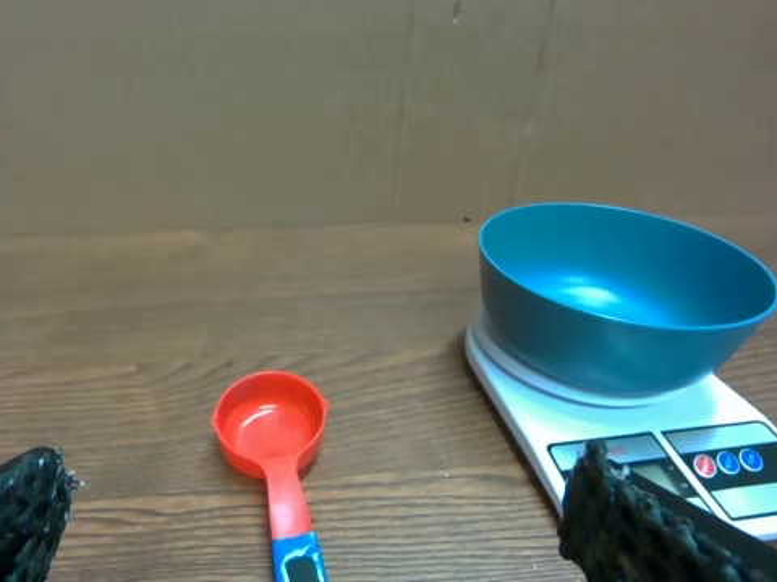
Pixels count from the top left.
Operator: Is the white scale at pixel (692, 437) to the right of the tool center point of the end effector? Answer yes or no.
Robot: Yes.
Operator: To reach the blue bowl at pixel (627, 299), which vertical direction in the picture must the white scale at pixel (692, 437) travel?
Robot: up
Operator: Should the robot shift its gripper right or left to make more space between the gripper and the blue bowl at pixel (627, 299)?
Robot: left
